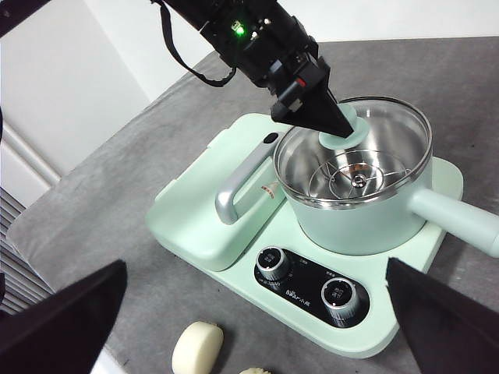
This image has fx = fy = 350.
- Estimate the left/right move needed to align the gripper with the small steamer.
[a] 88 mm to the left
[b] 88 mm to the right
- [b]
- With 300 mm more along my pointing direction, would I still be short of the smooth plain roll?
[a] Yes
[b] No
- [b]
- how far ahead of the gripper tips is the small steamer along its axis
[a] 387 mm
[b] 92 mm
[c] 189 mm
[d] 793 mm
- [c]
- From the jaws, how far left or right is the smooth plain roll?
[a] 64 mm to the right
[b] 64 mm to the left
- [b]
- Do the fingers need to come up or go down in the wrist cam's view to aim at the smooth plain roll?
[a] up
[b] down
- [b]
